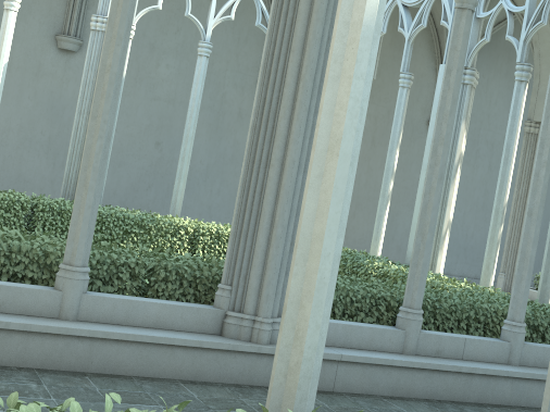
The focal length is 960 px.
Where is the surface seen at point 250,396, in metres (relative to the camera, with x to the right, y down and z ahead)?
(-0.20, 1.58, 8.10)

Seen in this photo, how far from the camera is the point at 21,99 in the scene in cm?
2022

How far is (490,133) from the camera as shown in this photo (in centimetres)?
2463

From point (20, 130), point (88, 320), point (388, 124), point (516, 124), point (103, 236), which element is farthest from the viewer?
point (388, 124)

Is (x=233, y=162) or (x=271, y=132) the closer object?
(x=271, y=132)

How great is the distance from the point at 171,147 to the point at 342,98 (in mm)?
17804

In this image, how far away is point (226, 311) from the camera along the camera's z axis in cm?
870

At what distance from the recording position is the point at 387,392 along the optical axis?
29.7 feet

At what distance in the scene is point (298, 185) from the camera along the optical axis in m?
8.71

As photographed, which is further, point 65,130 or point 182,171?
point 65,130

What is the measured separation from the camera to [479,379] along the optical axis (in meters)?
9.45

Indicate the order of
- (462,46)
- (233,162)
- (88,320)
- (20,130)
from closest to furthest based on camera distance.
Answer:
(88,320) < (462,46) < (20,130) < (233,162)

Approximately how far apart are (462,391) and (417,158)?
14.9 metres

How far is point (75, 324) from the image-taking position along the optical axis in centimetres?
802

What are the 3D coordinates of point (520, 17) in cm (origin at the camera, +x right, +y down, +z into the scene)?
(530, -407, 2044)

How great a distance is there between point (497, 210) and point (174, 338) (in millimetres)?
6543

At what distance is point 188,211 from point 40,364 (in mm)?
13985

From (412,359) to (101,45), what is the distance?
369 inches

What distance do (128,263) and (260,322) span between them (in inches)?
51.2

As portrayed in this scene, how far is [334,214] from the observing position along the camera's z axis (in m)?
3.90

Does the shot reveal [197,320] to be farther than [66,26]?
No

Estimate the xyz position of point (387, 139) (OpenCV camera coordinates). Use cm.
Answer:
(276, -163, 2350)

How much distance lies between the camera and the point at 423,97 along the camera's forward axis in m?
23.8
